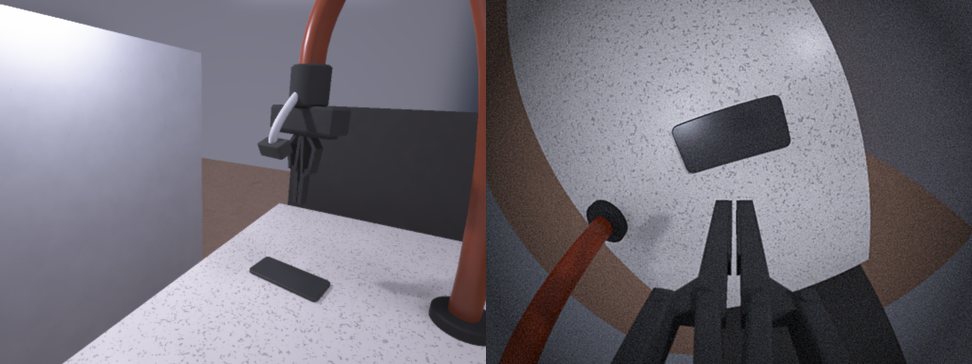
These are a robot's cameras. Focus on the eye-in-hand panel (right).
Moving straight along its axis, the tool tip reaches the level of the phone at <732, 133> after 0.145m.
Aiming the end effector at the phone at <732, 133> requires, in the camera image, a move up.
